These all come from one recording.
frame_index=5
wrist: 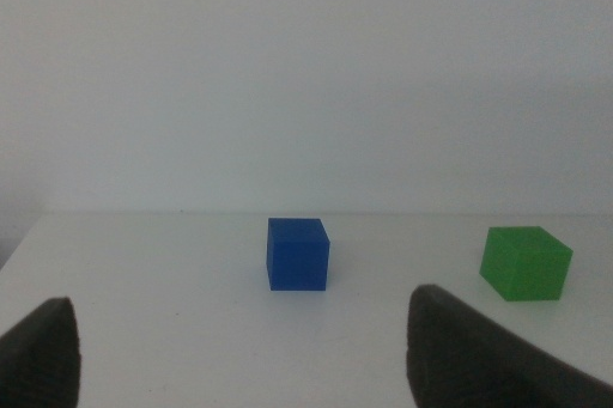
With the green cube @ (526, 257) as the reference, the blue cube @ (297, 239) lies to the left in the picture.
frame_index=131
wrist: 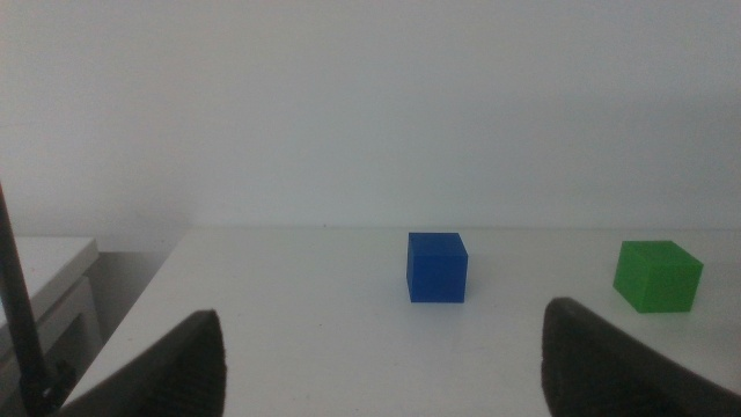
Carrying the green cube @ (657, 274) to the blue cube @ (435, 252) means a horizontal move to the left in the frame.
